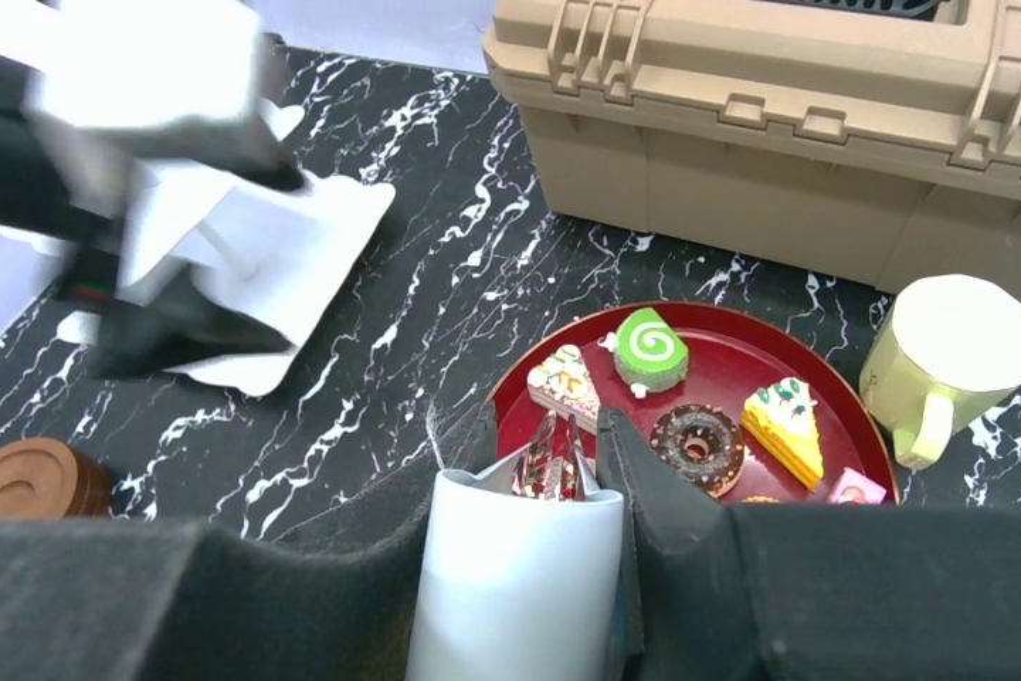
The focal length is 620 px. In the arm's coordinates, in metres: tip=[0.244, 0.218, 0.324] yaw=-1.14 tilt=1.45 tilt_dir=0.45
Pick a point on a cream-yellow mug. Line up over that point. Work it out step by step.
Cream-yellow mug: pixel (953, 358)
Where the gripper would land: (626, 624)
Offset right in the picture: about 0.206 m
Offset up in the picture: about 0.121 m
Picture right, in the arm's axes = (cos(yaw), sin(yaw)) = (cos(-1.14), sin(-1.14)) = (0.418, -0.909)
Picture up, in the arm's axes = (-sin(yaw), cos(yaw)) = (0.909, 0.418)
Move = offset right * picture right + offset up * picture up = 0.206 * (0.418, -0.909) + 0.121 * (0.909, 0.418) = (0.196, -0.137) m
Goal = tip + move = (0.244, 0.218) + (0.196, -0.137) = (0.440, 0.081) m
Length of the move = sqrt(0.196^2 + (-0.137)^2) = 0.239 m
Already lined up (within 0.02 m)? 0.239 >= 0.02, so no
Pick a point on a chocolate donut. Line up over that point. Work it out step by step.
Chocolate donut: pixel (694, 433)
Where the gripper would land: (626, 624)
Offset right in the picture: about 0.056 m
Offset up in the picture: about 0.120 m
Picture right, in the arm's axes = (cos(yaw), sin(yaw)) = (cos(-1.14), sin(-1.14)) = (0.418, -0.909)
Picture up, in the arm's axes = (-sin(yaw), cos(yaw)) = (0.909, 0.418)
Move = offset right * picture right + offset up * picture up = 0.056 * (0.418, -0.909) + 0.120 * (0.909, 0.418) = (0.132, -0.001) m
Goal = tip + move = (0.244, 0.218) + (0.132, -0.001) = (0.376, 0.217) m
Length of the move = sqrt(0.132^2 + (-0.001)^2) = 0.132 m
Already lined up (within 0.02 m)? 0.132 >= 0.02, so no
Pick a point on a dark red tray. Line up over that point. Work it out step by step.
Dark red tray: pixel (745, 353)
Where the gripper would land: (626, 624)
Offset right in the picture: about 0.107 m
Offset up in the picture: about 0.196 m
Picture right, in the arm's axes = (cos(yaw), sin(yaw)) = (cos(-1.14), sin(-1.14)) = (0.418, -0.909)
Picture up, in the arm's axes = (-sin(yaw), cos(yaw)) = (0.909, 0.418)
Move = offset right * picture right + offset up * picture up = 0.107 * (0.418, -0.909) + 0.196 * (0.909, 0.418) = (0.223, -0.015) m
Goal = tip + move = (0.244, 0.218) + (0.223, -0.015) = (0.467, 0.203) m
Length of the move = sqrt(0.223^2 + (-0.015)^2) = 0.224 m
Already lined up (within 0.02 m)? 0.224 >= 0.02, so no
